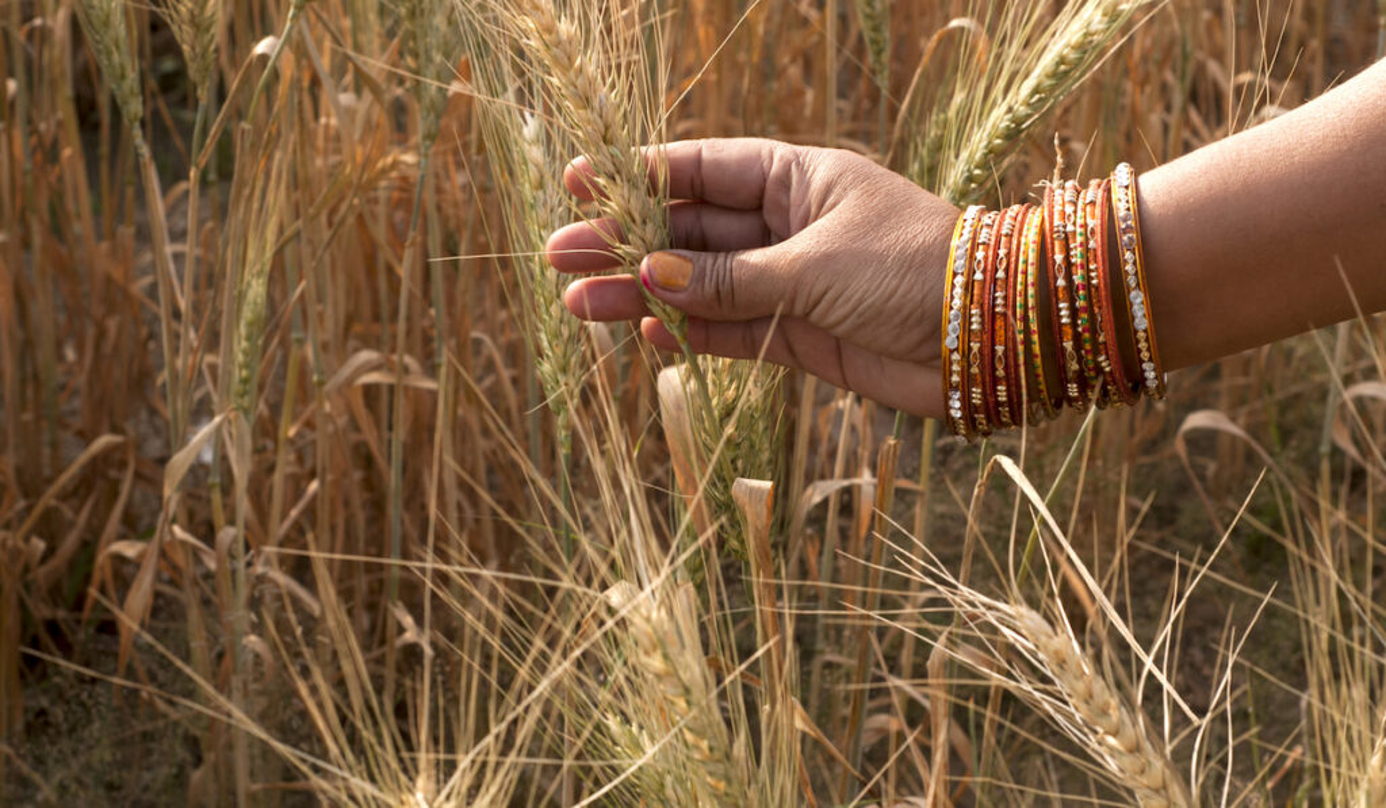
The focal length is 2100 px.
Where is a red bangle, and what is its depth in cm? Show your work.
Pixel: (1137, 279)
Opposite edges: (1120, 165), (1153, 395)
Size in pixels = sqrt((1153 - 1120)^2 + (395 - 165)^2) = 232 px
Physical size ≈ 6.3 cm
Depth = focal length * physical size / size in pixels = 2100 * 6.3 / 232 = 57.0 cm
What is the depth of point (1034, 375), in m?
0.581
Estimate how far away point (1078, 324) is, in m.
0.572
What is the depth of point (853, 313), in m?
0.585
